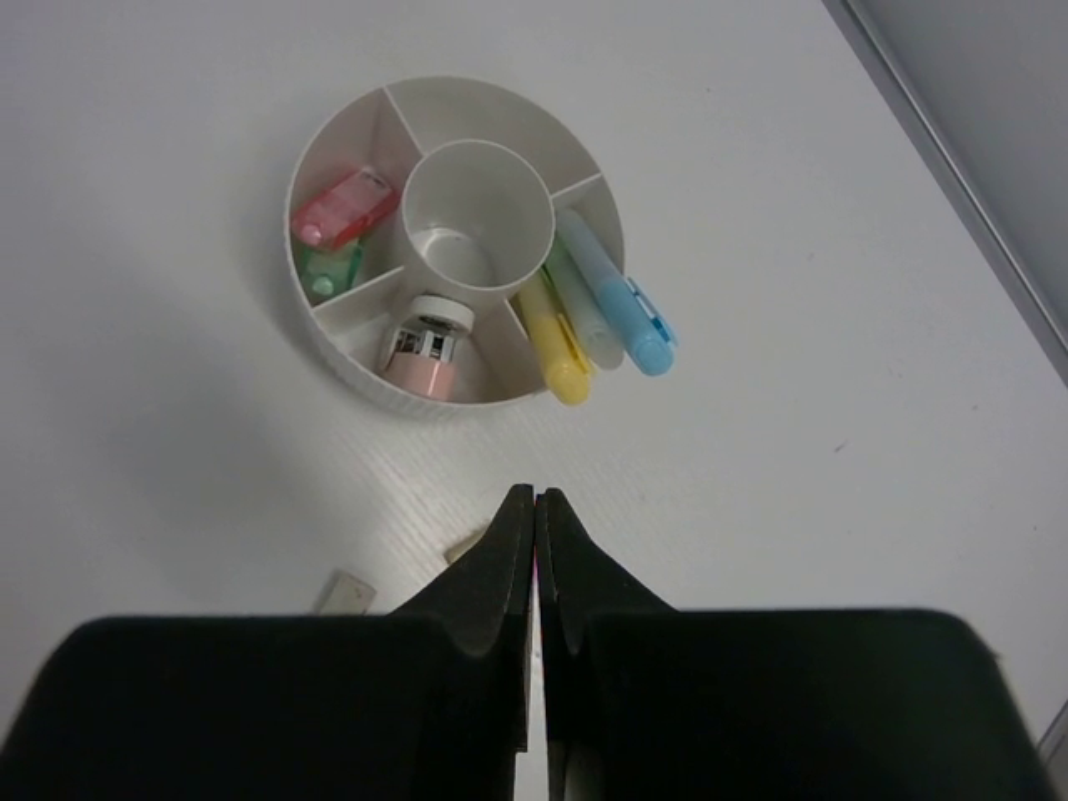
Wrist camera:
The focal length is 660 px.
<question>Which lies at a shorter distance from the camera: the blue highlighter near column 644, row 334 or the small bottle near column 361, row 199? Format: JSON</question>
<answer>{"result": "blue highlighter"}</answer>
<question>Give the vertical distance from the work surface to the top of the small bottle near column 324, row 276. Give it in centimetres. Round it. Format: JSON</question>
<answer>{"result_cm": 9}</answer>
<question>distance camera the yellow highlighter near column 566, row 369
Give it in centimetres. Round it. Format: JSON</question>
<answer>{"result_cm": 26}</answer>
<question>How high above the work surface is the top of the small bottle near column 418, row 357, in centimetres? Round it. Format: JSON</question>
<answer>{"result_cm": 10}</answer>
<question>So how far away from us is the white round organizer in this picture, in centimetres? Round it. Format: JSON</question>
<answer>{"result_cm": 28}</answer>
